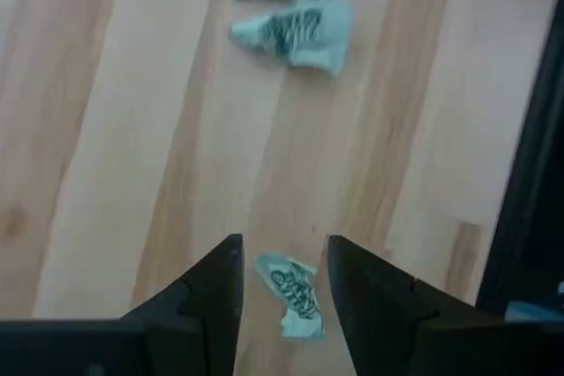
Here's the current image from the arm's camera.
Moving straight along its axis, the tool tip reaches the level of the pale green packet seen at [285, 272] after 5.7 centimeters.
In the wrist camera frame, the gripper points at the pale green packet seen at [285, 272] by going down.
